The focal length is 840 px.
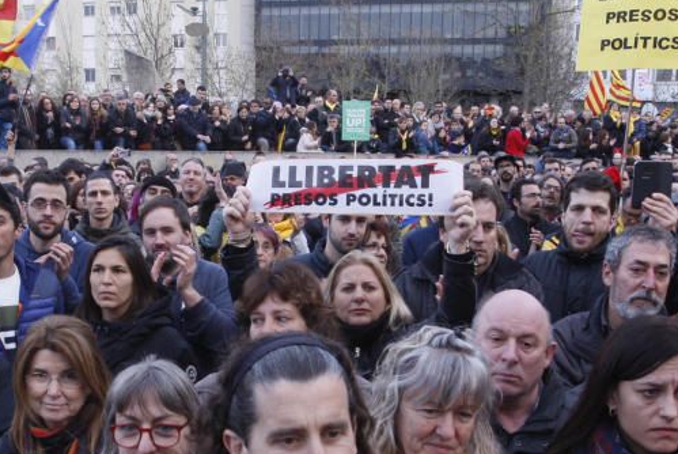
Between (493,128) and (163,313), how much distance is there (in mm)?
17993

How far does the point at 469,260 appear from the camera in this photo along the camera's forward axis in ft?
14.9

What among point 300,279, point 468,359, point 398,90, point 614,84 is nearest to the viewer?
point 468,359

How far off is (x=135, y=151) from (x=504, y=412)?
57.5 ft

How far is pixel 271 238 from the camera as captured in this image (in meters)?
6.01

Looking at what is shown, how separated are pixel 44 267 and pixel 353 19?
4626 cm

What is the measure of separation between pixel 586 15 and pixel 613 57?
20.8 inches

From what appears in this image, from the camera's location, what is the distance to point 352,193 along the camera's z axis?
5135mm

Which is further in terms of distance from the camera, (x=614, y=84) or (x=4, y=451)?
(x=614, y=84)

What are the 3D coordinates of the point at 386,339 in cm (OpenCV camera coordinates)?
(25, 61, 453)

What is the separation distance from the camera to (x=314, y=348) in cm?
215

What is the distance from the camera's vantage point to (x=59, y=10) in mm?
67173

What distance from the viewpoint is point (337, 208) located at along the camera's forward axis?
511cm

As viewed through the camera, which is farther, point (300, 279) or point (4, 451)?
point (300, 279)

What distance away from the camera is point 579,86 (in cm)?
4563

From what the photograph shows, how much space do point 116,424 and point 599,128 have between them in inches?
824

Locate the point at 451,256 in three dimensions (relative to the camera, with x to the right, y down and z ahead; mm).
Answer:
(602, 163, 4564)

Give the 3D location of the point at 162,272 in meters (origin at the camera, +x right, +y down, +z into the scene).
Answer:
(-1.08, 0.28, 5.08)

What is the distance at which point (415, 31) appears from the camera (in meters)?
69.6

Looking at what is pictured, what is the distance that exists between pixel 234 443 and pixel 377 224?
4262 millimetres

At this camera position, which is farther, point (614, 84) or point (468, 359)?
point (614, 84)

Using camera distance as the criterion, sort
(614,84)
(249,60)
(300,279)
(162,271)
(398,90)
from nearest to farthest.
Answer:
1. (300,279)
2. (162,271)
3. (614,84)
4. (398,90)
5. (249,60)

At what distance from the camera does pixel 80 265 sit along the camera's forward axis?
578 cm
